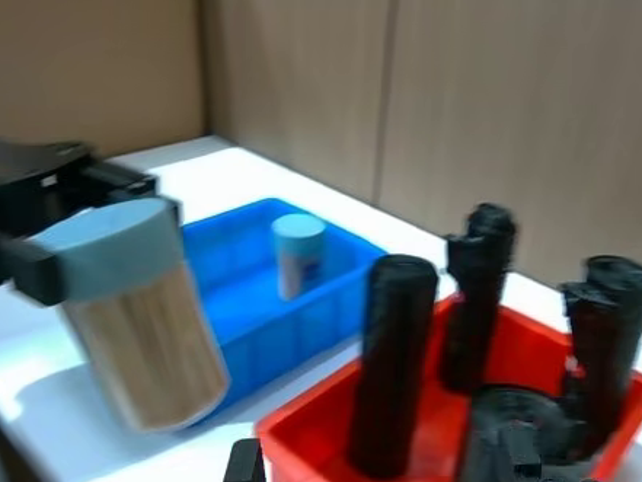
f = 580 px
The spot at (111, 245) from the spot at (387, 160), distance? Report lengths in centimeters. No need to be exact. 60
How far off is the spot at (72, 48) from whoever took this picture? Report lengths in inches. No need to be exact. 32
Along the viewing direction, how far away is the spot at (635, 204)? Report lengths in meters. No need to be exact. 0.54
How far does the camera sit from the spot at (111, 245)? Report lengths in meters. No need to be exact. 0.19
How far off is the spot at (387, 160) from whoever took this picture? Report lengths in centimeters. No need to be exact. 76
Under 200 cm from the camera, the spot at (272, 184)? yes
